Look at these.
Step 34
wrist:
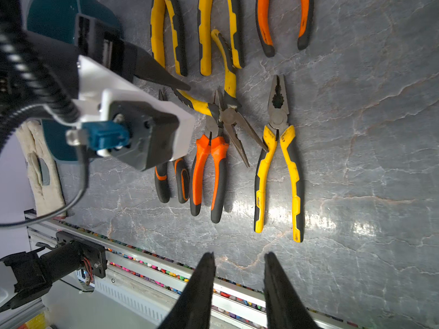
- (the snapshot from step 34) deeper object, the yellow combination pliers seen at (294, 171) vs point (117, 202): point (117, 202)
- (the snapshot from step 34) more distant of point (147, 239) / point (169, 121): point (147, 239)
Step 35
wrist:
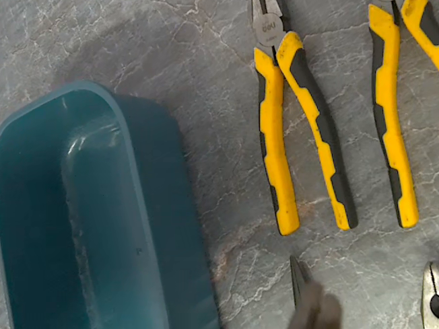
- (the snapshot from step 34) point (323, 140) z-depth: 19.1 cm
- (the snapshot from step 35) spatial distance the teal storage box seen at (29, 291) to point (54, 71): 18.5 cm
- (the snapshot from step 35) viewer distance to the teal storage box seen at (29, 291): 39.6 cm
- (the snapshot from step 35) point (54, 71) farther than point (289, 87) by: 14.3 cm
